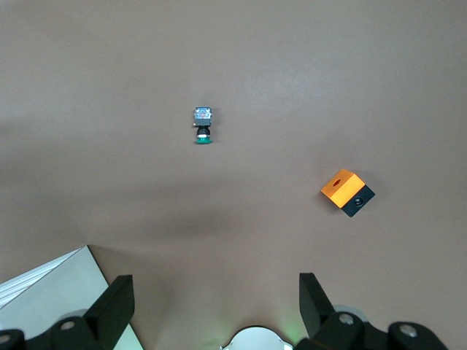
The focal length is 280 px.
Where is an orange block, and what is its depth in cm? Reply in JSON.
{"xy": [346, 184], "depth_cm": 58.3}
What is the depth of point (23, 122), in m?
0.66
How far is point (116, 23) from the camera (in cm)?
61.2
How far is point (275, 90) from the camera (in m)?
0.63
